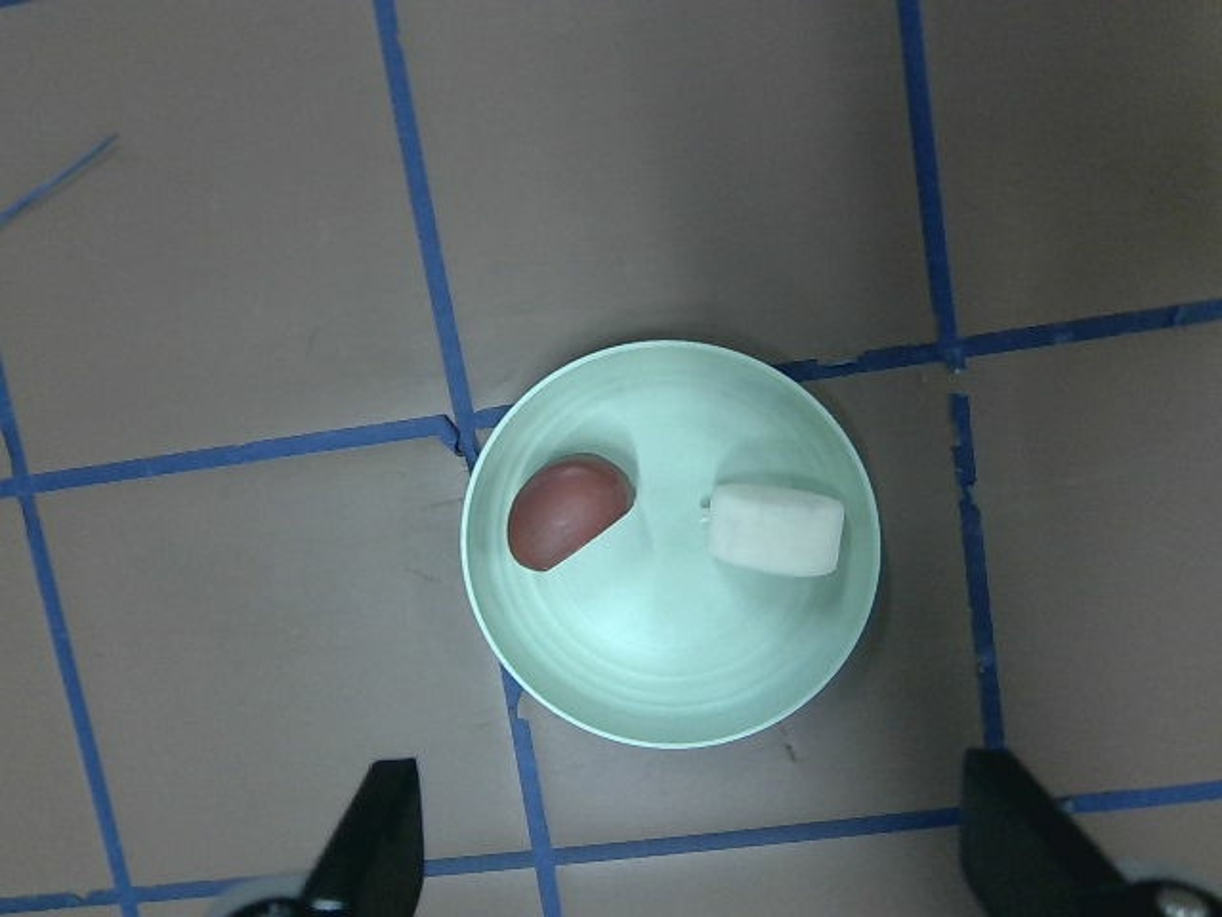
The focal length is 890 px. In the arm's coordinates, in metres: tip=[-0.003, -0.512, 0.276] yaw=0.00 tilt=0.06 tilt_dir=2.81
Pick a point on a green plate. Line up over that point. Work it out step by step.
Green plate: pixel (655, 644)
Where the gripper would land: (679, 522)
Gap right in the image ≈ -0.013 m
Gap up in the image ≈ -0.063 m
Image right, in the arm's axes = (cos(yaw), sin(yaw)) = (cos(0.00), sin(0.00)) = (1.000, 0.000)
Image up, in the arm's axes = (-sin(yaw), cos(yaw)) = (0.000, 1.000)
Move = gap right × image right + gap up × image up = -0.013 × (1.000, 0.000) + (-0.063) × (0.000, 1.000) = (-0.013, -0.063) m
Target = tip + move = (-0.003, -0.512) + (-0.013, -0.063) = (-0.016, -0.575) m
Length of the move = √((-0.013)² + (-0.063)²) = 0.064 m
Lined up to begin with (within 0.02 m)? 0.064 ≥ 0.02, so no
